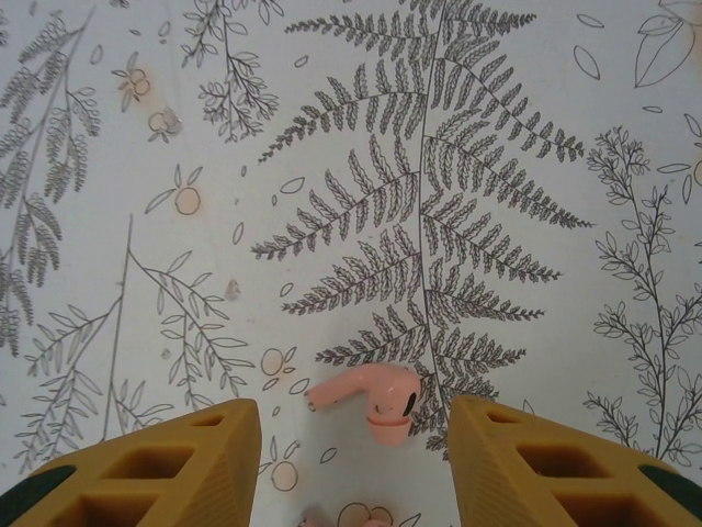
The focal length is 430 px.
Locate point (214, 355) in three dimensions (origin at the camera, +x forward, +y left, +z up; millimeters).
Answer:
(131, 42, -28)

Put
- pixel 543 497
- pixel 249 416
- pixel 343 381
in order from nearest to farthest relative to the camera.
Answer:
pixel 543 497, pixel 249 416, pixel 343 381

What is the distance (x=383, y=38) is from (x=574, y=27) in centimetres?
6.0

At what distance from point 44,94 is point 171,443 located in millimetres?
129

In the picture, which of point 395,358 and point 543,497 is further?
point 395,358

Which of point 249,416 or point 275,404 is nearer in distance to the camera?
point 249,416

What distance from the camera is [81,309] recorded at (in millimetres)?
133

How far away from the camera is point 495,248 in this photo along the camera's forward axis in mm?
131

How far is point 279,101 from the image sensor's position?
0.446ft

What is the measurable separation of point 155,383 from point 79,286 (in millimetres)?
39

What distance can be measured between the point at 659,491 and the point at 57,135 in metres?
0.17

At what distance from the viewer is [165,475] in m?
0.07

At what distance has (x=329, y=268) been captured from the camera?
0.13 meters

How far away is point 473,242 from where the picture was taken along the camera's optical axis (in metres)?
0.13

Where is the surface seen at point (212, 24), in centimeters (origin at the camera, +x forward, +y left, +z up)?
(13.8, 4.5, 7.7)

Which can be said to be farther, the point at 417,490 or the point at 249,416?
the point at 417,490

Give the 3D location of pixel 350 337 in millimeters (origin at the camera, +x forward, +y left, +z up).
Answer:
(130, 1, -23)

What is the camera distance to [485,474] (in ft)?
0.23

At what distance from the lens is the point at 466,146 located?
133 millimetres

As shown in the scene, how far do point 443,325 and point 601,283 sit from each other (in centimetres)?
4.9

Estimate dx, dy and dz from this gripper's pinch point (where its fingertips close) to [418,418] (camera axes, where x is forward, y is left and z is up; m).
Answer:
(0.035, -0.019, -0.012)

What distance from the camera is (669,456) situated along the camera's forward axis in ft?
0.41

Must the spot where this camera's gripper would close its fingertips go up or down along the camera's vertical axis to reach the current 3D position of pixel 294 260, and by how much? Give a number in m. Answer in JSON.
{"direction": "up", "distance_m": 0.035}

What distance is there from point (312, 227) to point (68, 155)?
82 mm

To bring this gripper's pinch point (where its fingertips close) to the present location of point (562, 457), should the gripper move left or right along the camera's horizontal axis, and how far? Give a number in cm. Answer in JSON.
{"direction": "right", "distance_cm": 3.5}

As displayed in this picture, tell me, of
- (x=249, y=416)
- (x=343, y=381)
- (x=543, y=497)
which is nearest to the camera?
(x=543, y=497)

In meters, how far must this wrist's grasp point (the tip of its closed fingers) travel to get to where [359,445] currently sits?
0.04
